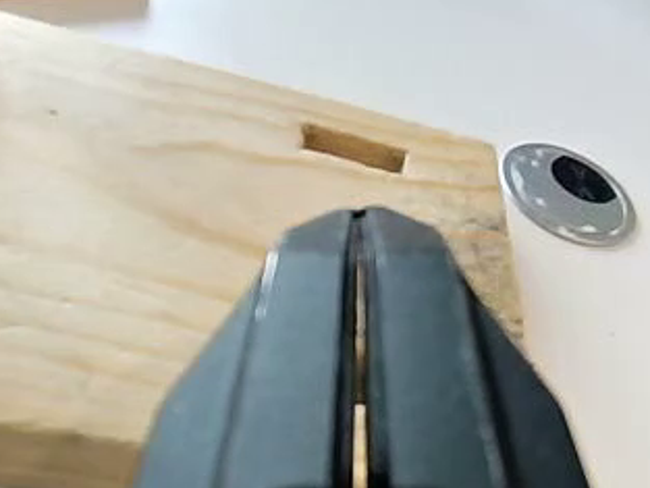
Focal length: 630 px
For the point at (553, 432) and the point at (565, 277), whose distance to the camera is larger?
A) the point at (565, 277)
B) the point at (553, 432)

A

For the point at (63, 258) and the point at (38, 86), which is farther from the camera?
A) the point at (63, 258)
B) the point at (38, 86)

B

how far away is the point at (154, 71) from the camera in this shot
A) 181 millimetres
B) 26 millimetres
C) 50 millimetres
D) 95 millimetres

A

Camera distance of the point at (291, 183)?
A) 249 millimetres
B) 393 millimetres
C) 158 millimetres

C

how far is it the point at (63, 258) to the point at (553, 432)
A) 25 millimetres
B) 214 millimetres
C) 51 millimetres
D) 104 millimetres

D

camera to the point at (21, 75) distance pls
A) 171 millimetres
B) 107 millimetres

A

